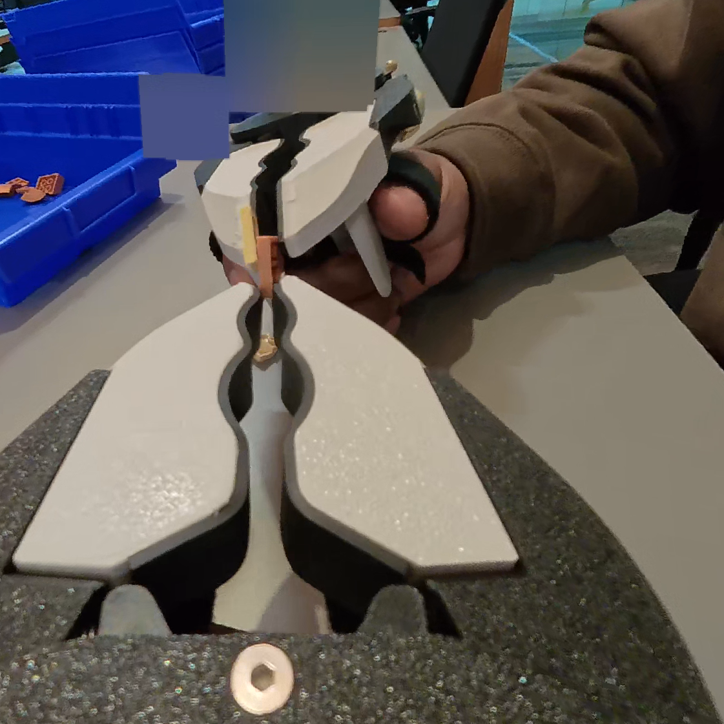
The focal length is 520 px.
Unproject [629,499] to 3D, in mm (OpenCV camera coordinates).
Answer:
(95, 49, 221)

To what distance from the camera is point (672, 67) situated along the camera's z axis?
12.99 inches

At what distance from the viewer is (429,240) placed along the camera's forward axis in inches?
9.82

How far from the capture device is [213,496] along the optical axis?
7.1cm

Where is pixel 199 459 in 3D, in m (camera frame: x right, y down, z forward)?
(-0.025, 0.014, 0.076)

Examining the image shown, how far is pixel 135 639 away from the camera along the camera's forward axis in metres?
0.052

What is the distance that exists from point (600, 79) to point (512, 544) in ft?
1.157

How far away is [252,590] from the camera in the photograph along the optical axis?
0.601 ft

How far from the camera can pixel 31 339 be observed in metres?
0.284

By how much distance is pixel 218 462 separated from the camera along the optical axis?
7.6cm

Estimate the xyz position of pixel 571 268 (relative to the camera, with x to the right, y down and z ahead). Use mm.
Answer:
(122, -59, 345)

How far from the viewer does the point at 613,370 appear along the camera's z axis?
0.277 meters

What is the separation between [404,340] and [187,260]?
17.2 cm

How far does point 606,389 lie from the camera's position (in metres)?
0.266
